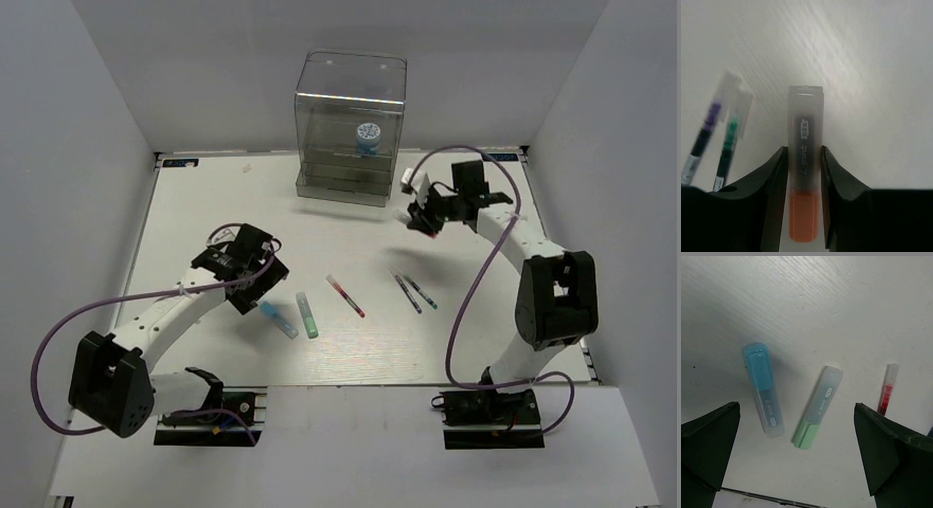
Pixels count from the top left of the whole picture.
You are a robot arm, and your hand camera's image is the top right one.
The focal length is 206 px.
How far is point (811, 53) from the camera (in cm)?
17.6
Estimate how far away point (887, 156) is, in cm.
19.3
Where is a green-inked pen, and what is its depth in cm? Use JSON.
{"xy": [730, 138], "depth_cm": 18.8}
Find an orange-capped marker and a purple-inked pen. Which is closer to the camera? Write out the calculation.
Orange-capped marker: pixel (804, 121), depth: about 15.0 cm
Purple-inked pen: pixel (705, 134), depth: about 18.6 cm
Comparison: 15.0 < 18.6
Answer: orange-capped marker
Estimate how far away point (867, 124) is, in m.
0.187
